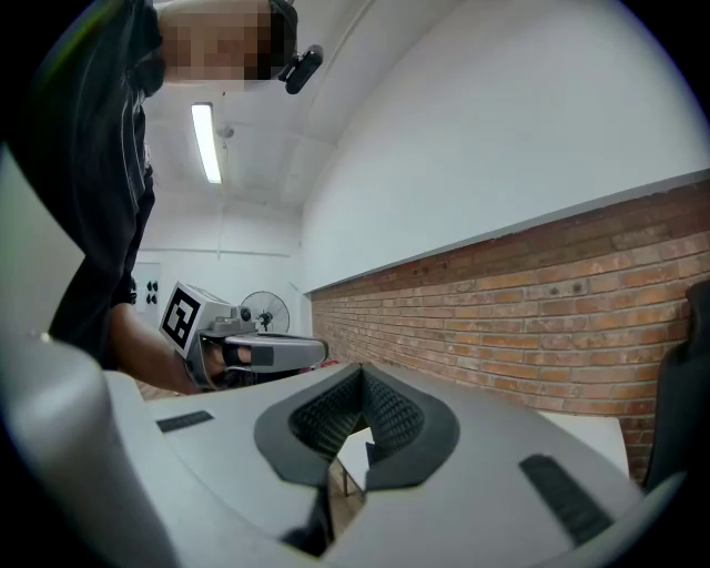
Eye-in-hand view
depth from camera for the surface at (323, 334)
Round it.
=> Estimated at 2.3 m.
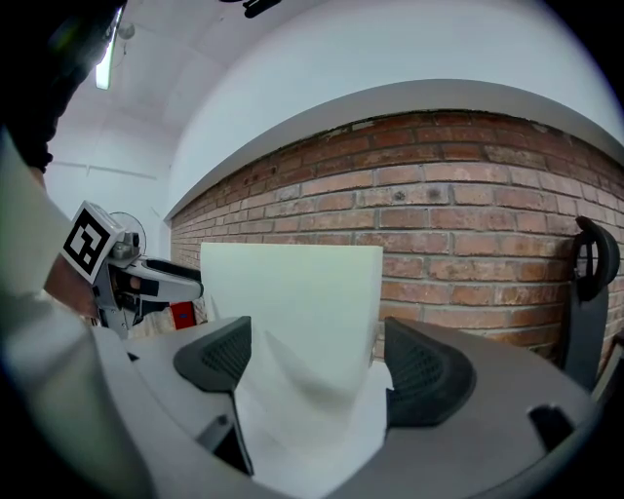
depth from camera for the surface at (332, 214)
Round it.
=> Estimated at 0.4 m.
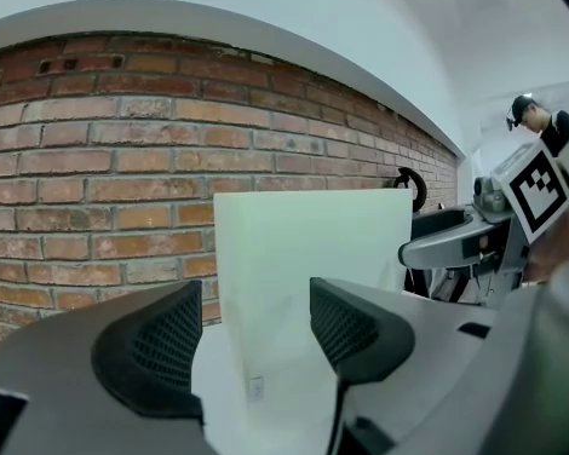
depth from camera for the surface at (156, 242)
Round it.
=> Estimated at 0.3 m.
